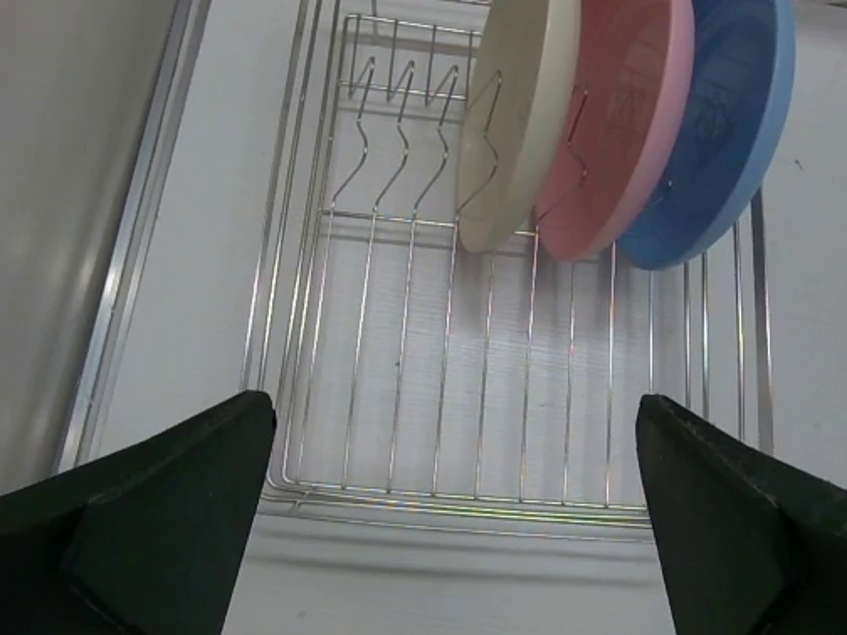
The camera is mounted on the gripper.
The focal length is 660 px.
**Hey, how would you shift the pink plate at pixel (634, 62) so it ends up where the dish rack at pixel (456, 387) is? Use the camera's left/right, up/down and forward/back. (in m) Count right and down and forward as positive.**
[-0.109, +0.201, +0.093]

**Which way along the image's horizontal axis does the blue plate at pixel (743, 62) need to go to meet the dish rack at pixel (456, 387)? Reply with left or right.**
left

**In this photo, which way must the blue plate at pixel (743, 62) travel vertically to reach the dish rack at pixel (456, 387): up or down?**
down

